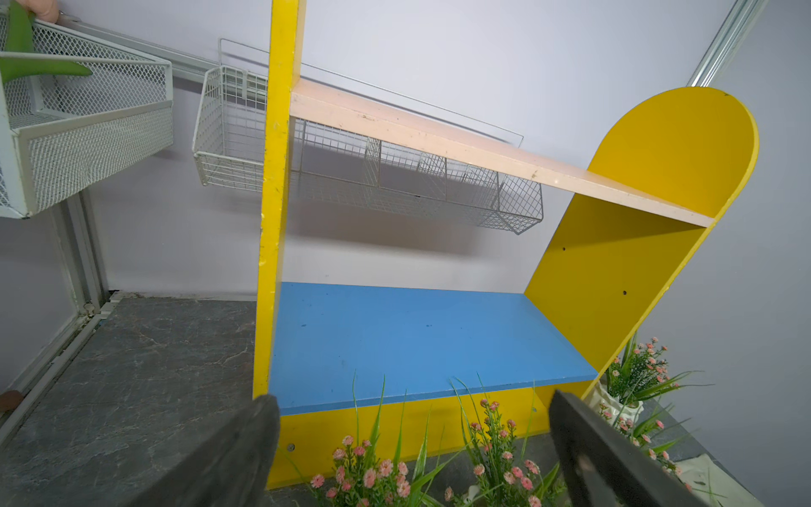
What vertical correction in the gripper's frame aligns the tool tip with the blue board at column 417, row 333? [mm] 210 down
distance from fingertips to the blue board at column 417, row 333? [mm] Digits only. 339
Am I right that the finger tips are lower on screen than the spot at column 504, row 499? no
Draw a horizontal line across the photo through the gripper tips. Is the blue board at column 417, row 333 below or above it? above
